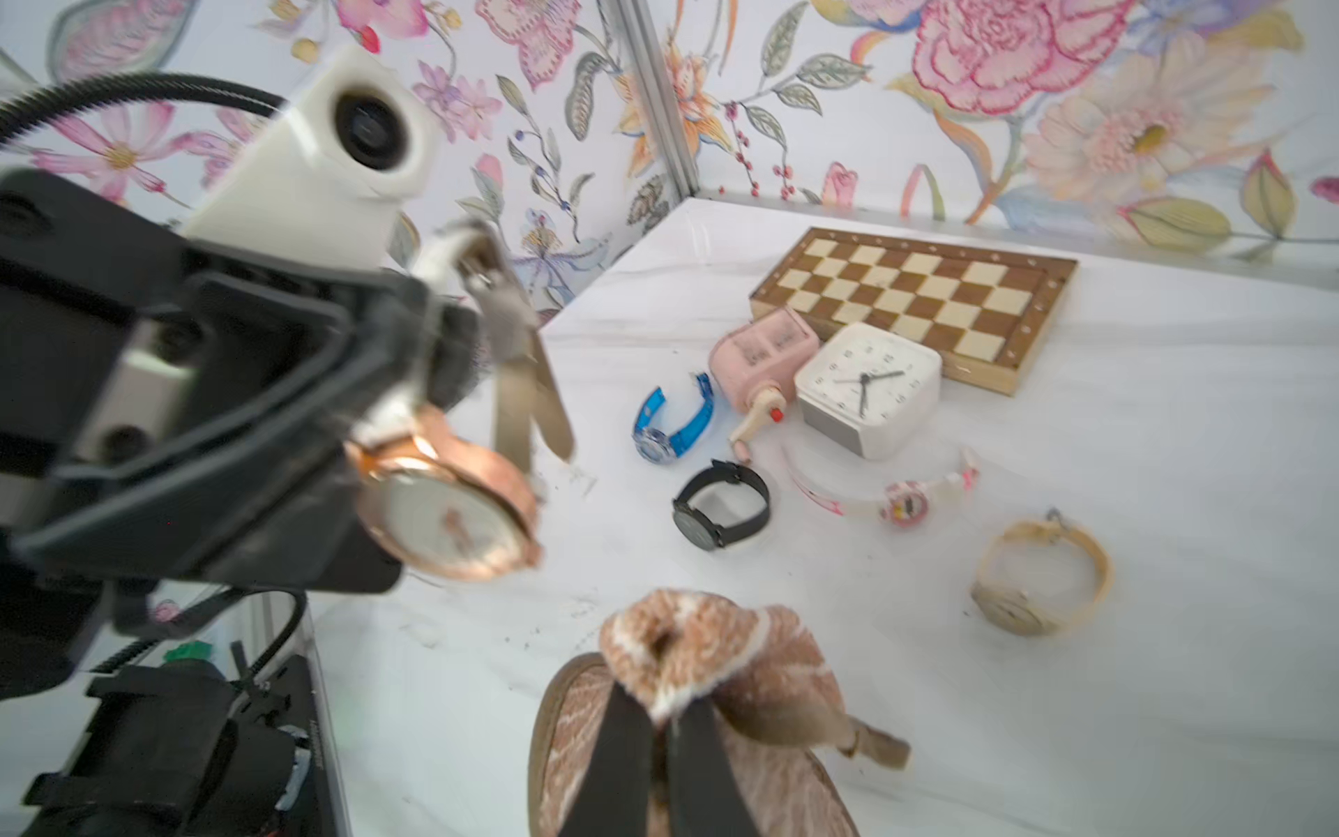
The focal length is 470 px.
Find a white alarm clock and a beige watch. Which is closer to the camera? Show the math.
White alarm clock: at (867, 388), depth ≈ 36.5 cm
Beige watch: at (1001, 602), depth ≈ 26.9 cm
Compare the depths: 26.9 < 36.5
Closer to the camera: beige watch
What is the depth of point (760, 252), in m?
0.592
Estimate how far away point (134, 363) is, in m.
0.084
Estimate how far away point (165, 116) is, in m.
0.434
